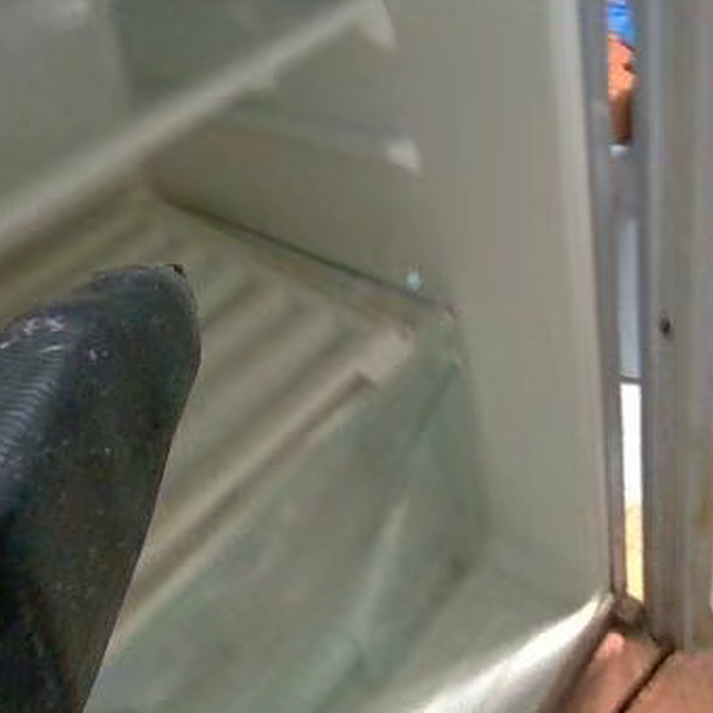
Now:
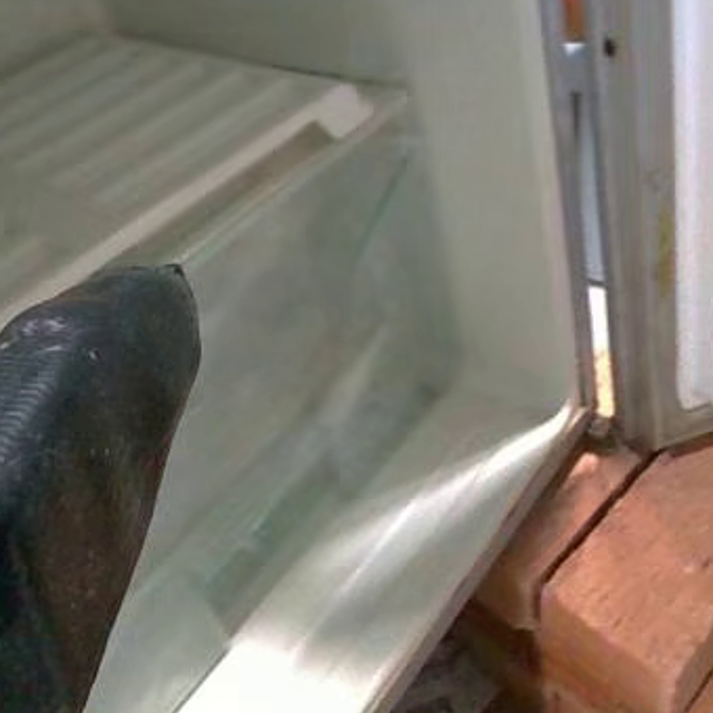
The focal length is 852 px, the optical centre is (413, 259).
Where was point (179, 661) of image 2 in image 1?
out of view
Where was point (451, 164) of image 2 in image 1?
[495, 382]
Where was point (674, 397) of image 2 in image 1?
[706, 606]
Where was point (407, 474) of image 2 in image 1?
[435, 664]
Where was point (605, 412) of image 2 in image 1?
[633, 594]
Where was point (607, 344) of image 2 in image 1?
[642, 556]
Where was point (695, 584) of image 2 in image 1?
out of view
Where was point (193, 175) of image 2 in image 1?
[236, 441]
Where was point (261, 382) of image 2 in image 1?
[295, 612]
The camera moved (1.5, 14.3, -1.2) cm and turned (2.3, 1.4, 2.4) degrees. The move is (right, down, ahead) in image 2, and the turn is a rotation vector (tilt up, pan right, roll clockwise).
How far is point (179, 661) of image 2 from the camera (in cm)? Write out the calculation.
Same point in image 1: out of view, so can't triangulate
Depth ≈ 44.2 cm
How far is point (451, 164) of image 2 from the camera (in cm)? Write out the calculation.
Same point in image 1: (495, 382)
Lens distortion: small
Corrected for the turn = (495, 382) rotated by (-2.3, -1.4, -2.4) degrees = (480, 414)
Shift in y = 414 − 164 = 250 px
Pixels from centre = 414 − 259 = 155 px
Depth = (focal length × move down − pixels from centre × move ahead) / shift = (852 × 14.3 − 155 × (-1.2)) / 250 = (12183.6 − (-186)) / 250 = 12369.6 / 250 = 49.5 cm
